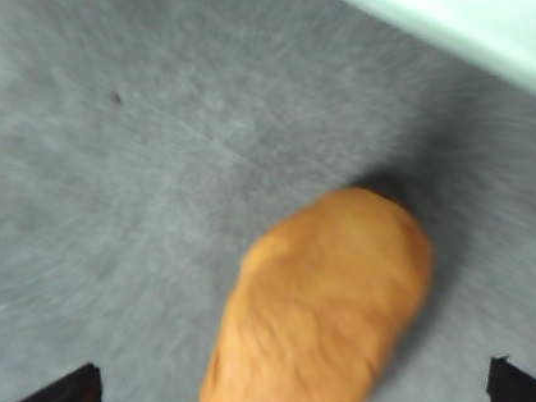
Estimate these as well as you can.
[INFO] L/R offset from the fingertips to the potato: right: 5 mm
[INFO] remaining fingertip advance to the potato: 32 mm
